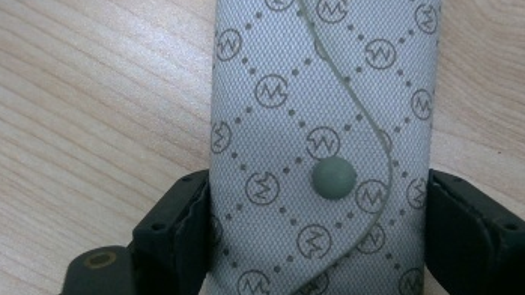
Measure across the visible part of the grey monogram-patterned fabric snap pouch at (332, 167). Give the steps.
True span ≈ 5.2 cm
Opposite edges: (213, 164), (428, 171)
Span in the image = sqrt((428 - 213)^2 + (171 - 164)^2) = 215 px
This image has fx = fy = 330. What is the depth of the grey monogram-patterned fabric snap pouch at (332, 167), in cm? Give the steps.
Depth = focal length * true span / span in the image = 330 * 5.2 / 215 = 8.0 cm
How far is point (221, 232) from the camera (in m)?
0.077
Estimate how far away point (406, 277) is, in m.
0.078
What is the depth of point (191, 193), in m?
0.077
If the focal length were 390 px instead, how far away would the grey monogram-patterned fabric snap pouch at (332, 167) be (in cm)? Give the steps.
Depth = focal length * true span / span in the image = 390 * 5.2 / 215 = 9.4 cm
